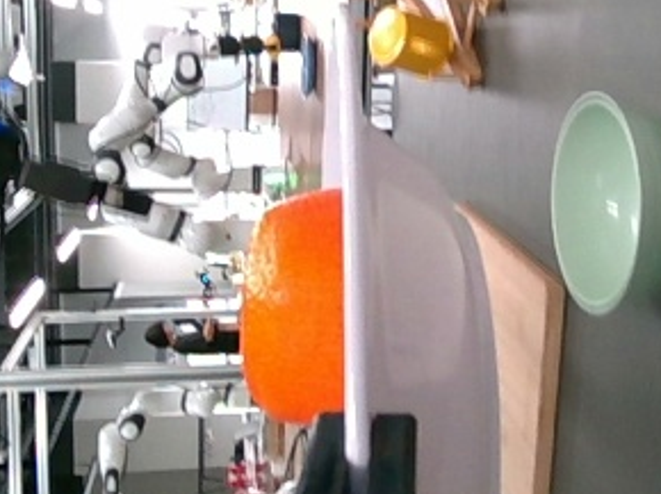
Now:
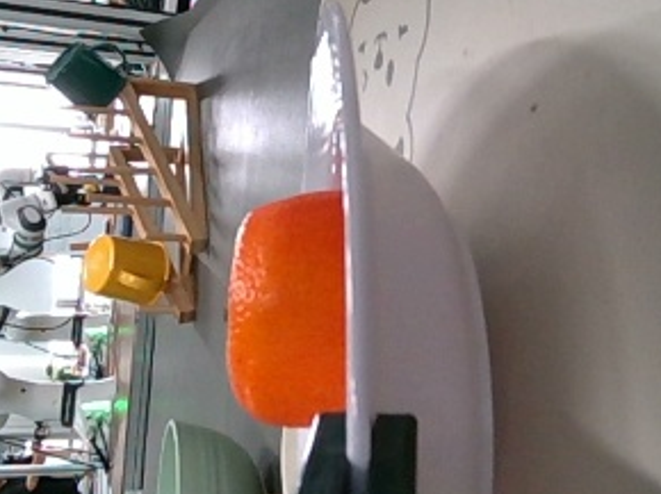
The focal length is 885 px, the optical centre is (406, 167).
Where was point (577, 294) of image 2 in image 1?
out of view
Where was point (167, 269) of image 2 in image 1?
[451, 39]
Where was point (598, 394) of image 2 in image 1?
out of view
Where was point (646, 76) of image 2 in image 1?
out of view
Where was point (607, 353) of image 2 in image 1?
out of view
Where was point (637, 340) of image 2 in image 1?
out of view
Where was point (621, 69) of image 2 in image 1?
out of view
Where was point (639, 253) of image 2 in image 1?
out of view
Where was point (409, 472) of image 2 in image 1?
on the gripper
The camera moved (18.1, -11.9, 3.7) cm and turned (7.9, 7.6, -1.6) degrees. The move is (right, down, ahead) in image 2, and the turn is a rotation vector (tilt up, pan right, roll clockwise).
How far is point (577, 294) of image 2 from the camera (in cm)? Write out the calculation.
Same point in image 1: out of view, so can't triangulate
Depth ≈ 20.6 cm
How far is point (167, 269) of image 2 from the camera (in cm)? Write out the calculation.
Same point in image 1: (451, 39)
Lens distortion: small
Without the rotation = (451, 39) rotated by (-7.9, -7.6, 1.6) degrees = (335, 162)
Parallax in x = 335 - 167 = 168 px
Pixels from centre = 335 - 406 = -71 px
Depth = (focal length · move right - pixels from centre · move ahead) / parallax = (885 · 18.1 - (-71) · 3.7) / 168 = (16018.5 - (-262.7)) / 168 = 16281.2 / 168 = 96.9 cm
